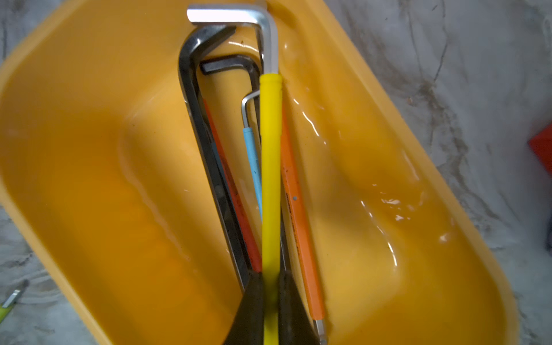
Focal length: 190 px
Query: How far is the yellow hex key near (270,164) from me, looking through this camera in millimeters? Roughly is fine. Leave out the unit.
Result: 79
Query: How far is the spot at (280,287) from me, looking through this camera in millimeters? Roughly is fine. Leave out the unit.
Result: 81
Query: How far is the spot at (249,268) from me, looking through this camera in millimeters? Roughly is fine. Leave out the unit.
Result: 133
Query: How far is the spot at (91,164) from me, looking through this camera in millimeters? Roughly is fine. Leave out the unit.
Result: 126
